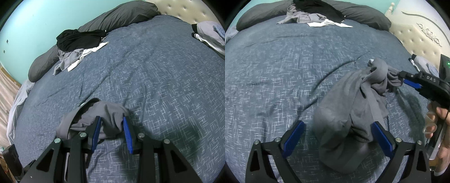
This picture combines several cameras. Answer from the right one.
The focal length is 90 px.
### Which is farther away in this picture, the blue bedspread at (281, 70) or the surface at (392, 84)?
The surface at (392, 84)

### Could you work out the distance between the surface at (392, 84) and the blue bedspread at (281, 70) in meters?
Roughly 0.253 m

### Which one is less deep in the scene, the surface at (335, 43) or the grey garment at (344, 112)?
The grey garment at (344, 112)

